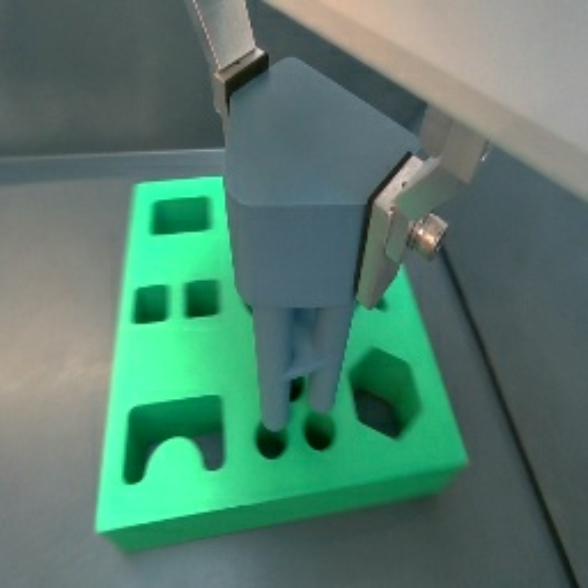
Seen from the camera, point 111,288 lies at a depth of 34cm.
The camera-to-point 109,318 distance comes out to 33cm.
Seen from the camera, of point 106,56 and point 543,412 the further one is point 106,56.
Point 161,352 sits 26cm from the camera.
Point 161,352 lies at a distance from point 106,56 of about 27cm.
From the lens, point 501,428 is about 30cm away.
